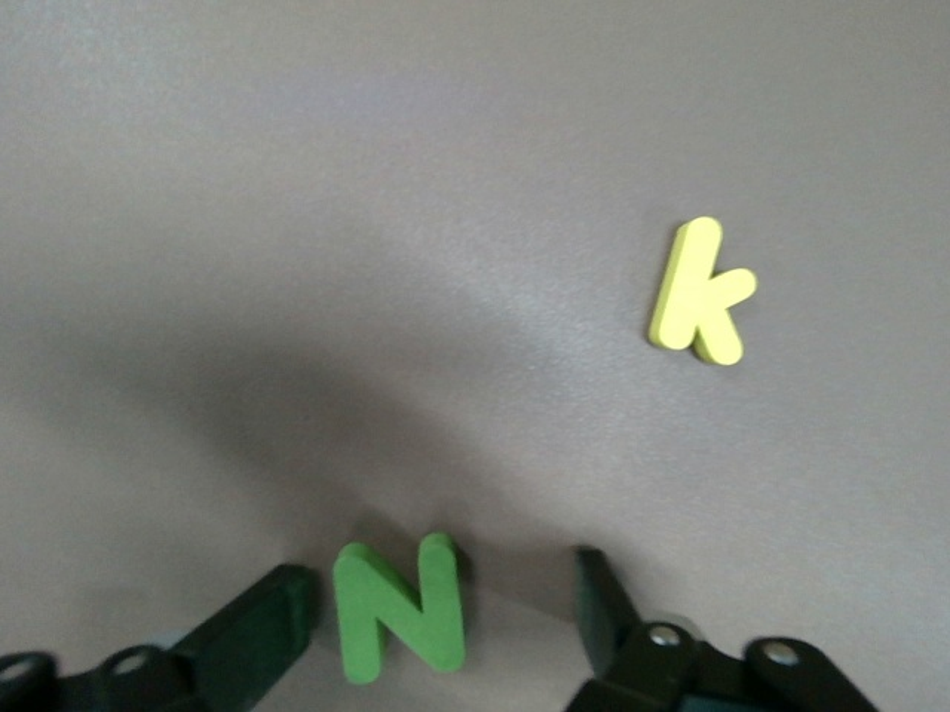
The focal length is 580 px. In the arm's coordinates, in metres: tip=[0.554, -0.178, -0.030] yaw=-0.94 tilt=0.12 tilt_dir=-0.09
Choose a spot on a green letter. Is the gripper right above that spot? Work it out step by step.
Green letter: at (377, 601)
Spot straight below the gripper: (440, 567)
Error right in the picture ≈ -0.015 m
Error up in the picture ≈ 0.003 m
Picture right, in the arm's axes = (cos(yaw), sin(yaw)) = (cos(-0.94), sin(-0.94)) = (0.590, -0.808)
Picture up, in the arm's axes = (-sin(yaw), cos(yaw)) = (0.808, 0.590)
Move = error right · picture right + error up · picture up = -0.015 · (0.590, -0.808) + 0.003 · (0.808, 0.590) = (-0.006, 0.014) m
Goal = tip + move = (0.554, -0.178) + (-0.006, 0.014) = (0.548, -0.164) m
Length of the move = √((-0.006)² + 0.014²) = 0.015 m
Lined up (within 0.02 m)? 0.015 < 0.02, so yes
